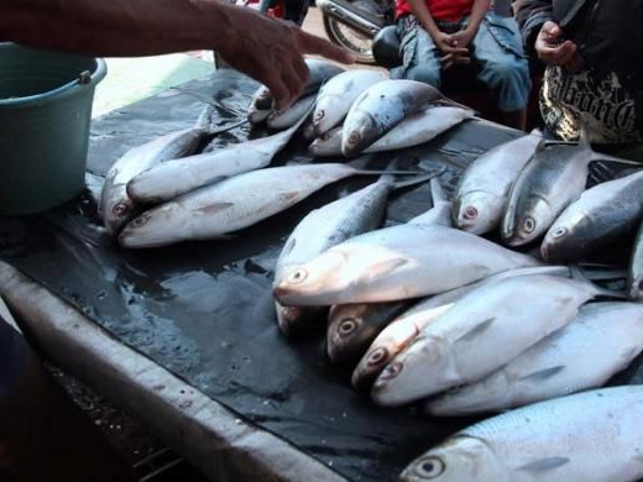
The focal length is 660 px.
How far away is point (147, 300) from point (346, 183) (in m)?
0.96

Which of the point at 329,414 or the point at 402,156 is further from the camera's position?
the point at 402,156

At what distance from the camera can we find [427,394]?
1611mm

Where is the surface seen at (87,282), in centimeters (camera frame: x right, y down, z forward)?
(-77, 14, 220)

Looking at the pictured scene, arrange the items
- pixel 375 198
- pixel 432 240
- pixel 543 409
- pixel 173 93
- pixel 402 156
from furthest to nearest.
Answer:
pixel 173 93 → pixel 402 156 → pixel 375 198 → pixel 432 240 → pixel 543 409

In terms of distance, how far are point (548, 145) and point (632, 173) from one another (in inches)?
13.4

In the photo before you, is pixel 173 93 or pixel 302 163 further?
pixel 173 93

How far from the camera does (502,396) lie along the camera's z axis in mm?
1610

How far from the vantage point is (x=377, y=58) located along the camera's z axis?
5.14 meters

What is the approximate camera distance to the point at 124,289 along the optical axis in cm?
215

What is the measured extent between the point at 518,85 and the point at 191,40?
2.78m

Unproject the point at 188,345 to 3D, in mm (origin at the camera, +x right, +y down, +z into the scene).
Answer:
(-382, 301, 1923)

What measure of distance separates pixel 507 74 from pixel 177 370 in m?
3.10

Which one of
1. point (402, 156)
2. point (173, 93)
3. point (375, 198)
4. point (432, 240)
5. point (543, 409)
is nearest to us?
point (543, 409)

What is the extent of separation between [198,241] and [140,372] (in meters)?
0.65

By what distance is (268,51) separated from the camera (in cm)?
200

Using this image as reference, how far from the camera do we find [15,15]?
171 cm

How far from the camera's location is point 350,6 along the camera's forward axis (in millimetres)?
6997

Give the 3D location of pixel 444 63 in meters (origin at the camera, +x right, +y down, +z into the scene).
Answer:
(0.80, -1.16, 4.29)

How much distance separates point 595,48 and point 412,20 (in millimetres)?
1877

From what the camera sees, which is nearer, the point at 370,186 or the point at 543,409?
the point at 543,409

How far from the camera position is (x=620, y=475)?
1425 mm

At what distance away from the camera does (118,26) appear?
1826 mm
